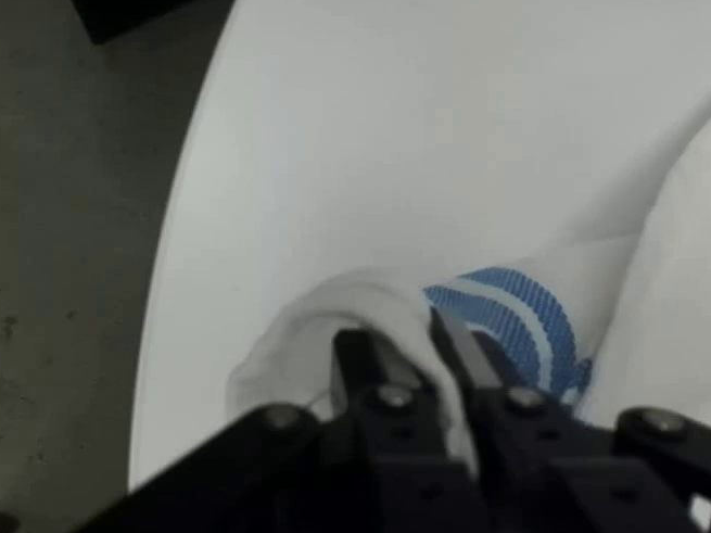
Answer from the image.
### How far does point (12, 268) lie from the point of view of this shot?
Point (12, 268) sits about 0.974 m away.

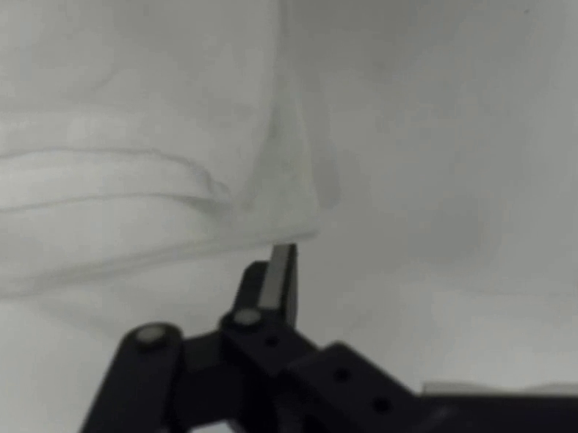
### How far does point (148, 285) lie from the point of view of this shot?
Point (148, 285) sits about 0.229 m away.

